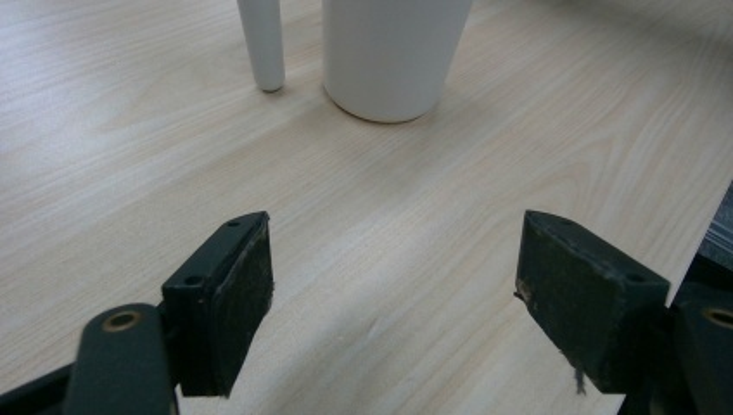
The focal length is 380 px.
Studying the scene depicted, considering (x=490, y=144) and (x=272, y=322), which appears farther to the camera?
(x=490, y=144)

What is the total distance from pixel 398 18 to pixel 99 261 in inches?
6.21

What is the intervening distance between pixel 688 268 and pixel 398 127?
166mm

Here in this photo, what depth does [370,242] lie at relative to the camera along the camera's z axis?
164mm

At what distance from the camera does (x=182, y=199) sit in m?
0.17

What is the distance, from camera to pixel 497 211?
0.18 m

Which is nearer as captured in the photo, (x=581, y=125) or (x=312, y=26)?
(x=581, y=125)

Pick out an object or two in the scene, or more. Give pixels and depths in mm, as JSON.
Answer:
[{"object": "toothbrush", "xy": [261, 42], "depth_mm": 187}, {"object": "cup", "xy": [393, 52], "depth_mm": 174}]

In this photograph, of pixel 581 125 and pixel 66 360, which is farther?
pixel 581 125

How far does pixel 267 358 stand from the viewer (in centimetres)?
13.1

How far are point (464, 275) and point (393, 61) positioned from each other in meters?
0.10

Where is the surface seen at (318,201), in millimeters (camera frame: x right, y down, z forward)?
(-22, -3, 174)

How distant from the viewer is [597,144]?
219 mm

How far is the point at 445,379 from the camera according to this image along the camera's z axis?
0.436 ft

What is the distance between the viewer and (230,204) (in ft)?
0.55

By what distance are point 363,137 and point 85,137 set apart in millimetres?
138

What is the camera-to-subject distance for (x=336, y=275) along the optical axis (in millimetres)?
153

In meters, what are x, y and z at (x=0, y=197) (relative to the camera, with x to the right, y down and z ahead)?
(-0.156, -0.004, 0.159)
